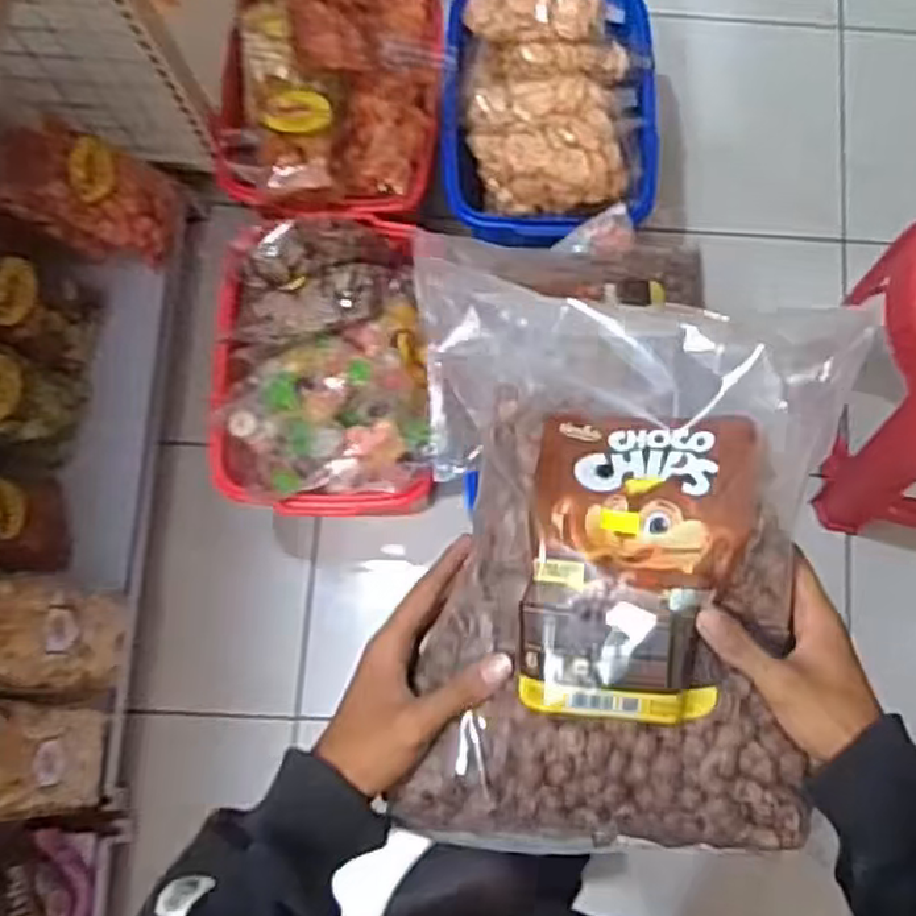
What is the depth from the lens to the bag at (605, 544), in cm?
54.6
